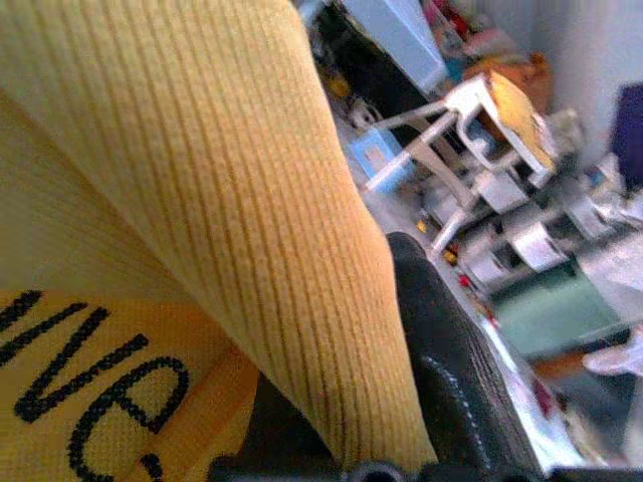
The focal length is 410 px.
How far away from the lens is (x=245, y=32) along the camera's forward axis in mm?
57

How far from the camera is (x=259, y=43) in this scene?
5.7 centimetres

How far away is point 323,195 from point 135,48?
3.2cm

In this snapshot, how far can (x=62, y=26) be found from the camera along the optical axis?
5.4 centimetres

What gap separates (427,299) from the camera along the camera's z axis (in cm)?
6.5

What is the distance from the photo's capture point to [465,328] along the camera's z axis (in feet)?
0.213

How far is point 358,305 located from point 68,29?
54 mm

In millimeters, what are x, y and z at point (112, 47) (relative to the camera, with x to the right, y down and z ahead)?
(-28, -25, 54)

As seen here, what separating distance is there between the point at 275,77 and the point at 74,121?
2.9 centimetres

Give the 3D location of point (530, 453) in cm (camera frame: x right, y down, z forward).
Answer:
(3.0, 3.1, 5.8)

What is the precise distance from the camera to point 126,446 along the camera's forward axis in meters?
0.088

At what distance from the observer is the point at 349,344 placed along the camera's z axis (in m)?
0.056

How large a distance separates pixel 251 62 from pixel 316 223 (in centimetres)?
2.4

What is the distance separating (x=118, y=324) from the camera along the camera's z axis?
91 millimetres

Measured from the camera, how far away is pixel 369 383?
0.056 m

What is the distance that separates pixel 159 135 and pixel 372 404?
0.047 m

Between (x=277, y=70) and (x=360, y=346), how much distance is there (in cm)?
4.0

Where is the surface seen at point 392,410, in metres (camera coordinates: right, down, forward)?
(0.010, 0.025, 0.057)
